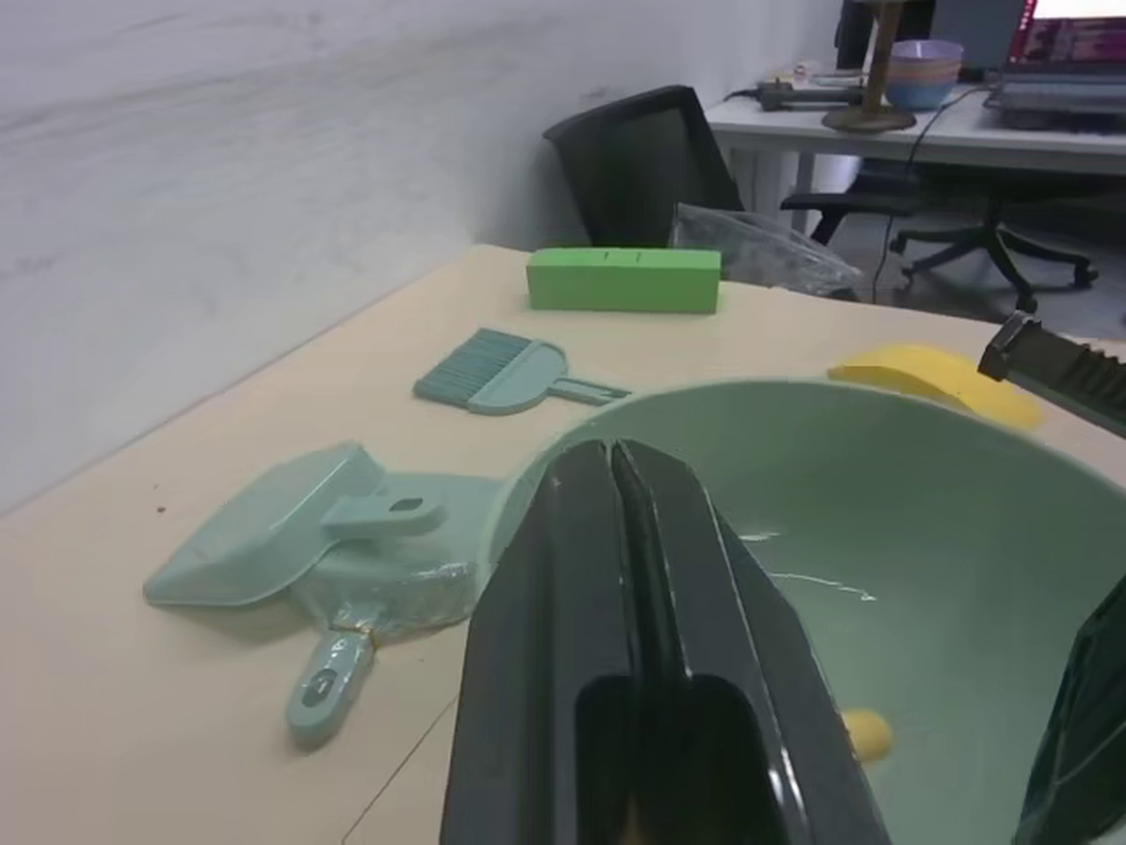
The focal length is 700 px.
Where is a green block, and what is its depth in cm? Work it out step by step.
Pixel: (569, 280)
Edge pixels: (528, 277), (718, 281)
Size in the image = √((718 - 528)² + (281 - 277)²) = 190 px
Actual size ≈ 18.7 cm
Distance from the camera = focal length · actual size / size in the image = 700 · 18.7 / 190 = 68.9 cm
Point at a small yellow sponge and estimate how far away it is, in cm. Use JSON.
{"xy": [936, 374], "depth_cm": 48.9}
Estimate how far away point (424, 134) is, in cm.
73.2
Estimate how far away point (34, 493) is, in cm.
50.7
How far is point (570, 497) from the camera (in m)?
0.074
